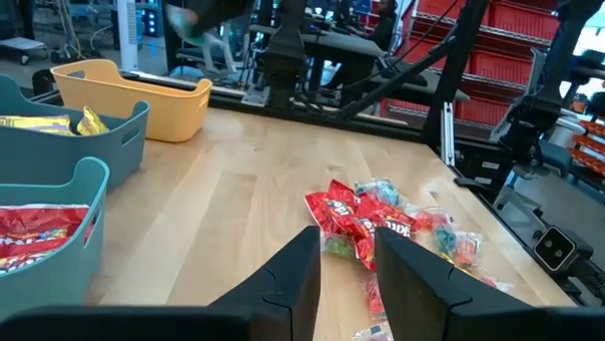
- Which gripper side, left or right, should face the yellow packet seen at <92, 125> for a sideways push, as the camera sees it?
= left
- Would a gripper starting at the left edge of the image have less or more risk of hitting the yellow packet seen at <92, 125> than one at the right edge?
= more
